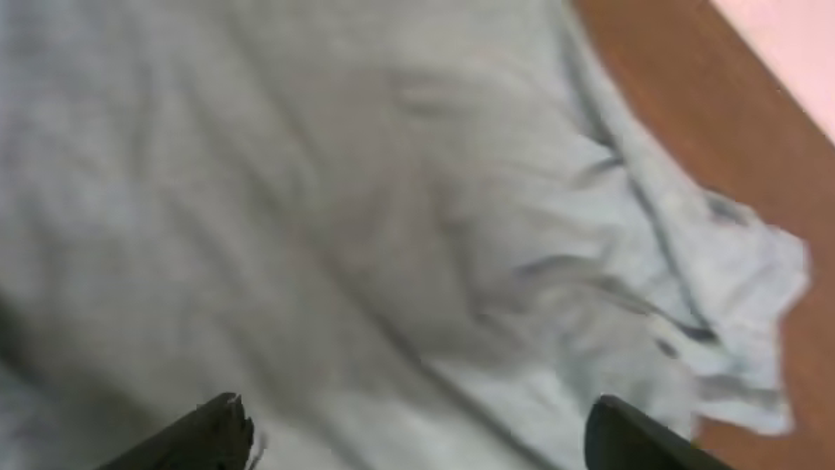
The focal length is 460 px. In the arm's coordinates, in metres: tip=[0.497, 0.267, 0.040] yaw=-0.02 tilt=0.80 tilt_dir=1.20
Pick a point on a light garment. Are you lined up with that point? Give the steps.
Light garment: at (338, 209)
Where the gripper would land if it went straight down: (364, 410)
Gap right in the picture ≈ -0.012 m
Gap up in the picture ≈ 0.063 m
Picture right, in the arm's axes = (cos(yaw), sin(yaw)) = (cos(-0.02), sin(-0.02)) = (1.000, -0.020)
Picture up, in the arm's axes = (-sin(yaw), cos(yaw)) = (0.020, 1.000)
Move = gap right × picture right + gap up × picture up = -0.012 × (1.000, -0.020) + 0.063 × (0.020, 1.000) = (-0.011, 0.063) m
Target = tip + move = (0.497, 0.267) + (-0.011, 0.063) = (0.486, 0.330) m
Distance to move = √((-0.011)² + 0.063²) = 0.064 m
Lined up (within 0.02 m)? 0.064 ≥ 0.02, so no
